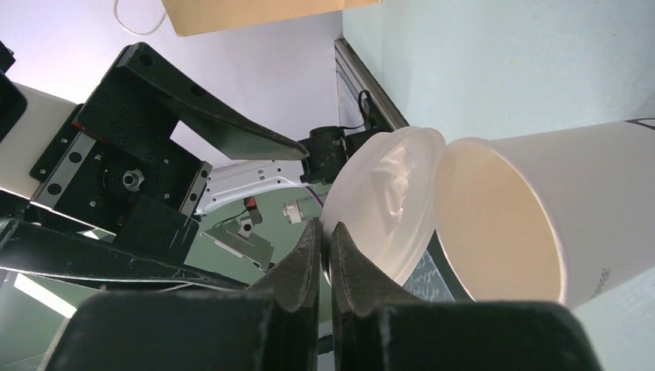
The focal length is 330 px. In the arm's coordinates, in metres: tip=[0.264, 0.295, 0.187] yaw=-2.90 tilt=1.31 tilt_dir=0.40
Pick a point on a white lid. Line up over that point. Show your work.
White lid: at (381, 193)
Going straight down, the gripper lands at: (362, 214)
Error right in the picture ≈ -0.008 m (measured in the arm's xy plane; from this camera angle, the point appears right of the landing spot)
Error up in the picture ≈ 0.000 m
Picture right, in the arm's axes = (cos(yaw), sin(yaw)) = (cos(-2.90), sin(-2.90)) = (-0.971, -0.239)
Picture up, in the arm's axes = (-sin(yaw), cos(yaw)) = (0.239, -0.971)
Move = error right · picture right + error up · picture up = -0.008 · (-0.971, -0.239) + 0.000 · (0.239, -0.971) = (0.008, 0.002) m
New position = tip + move = (0.264, 0.295) + (0.008, 0.002) = (0.272, 0.297) m
Length of the move = √(0.008² + 0.002²) = 0.008 m
Lined up already (within 0.02 m)? 0.008 < 0.02, so yes
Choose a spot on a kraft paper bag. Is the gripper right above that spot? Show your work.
Kraft paper bag: at (198, 15)
Going straight down, the gripper lands at: (362, 214)
Error right in the picture ≈ -0.333 m
Error up in the picture ≈ -0.098 m (measured in the arm's xy plane; from this camera angle, the point appears above the landing spot)
Picture right, in the arm's axes = (cos(yaw), sin(yaw)) = (cos(-2.90), sin(-2.90)) = (-0.971, -0.239)
Picture up, in the arm's axes = (-sin(yaw), cos(yaw)) = (0.239, -0.971)
Move = error right · picture right + error up · picture up = -0.333 · (-0.971, -0.239) + (-0.098) · (0.239, -0.971) = (0.300, 0.175) m
New position = tip + move = (0.264, 0.295) + (0.300, 0.175) = (0.564, 0.470) m
Length of the move = √(0.300² + 0.175²) = 0.347 m
Lined up (within 0.02 m)? 0.347 ≥ 0.02, so no
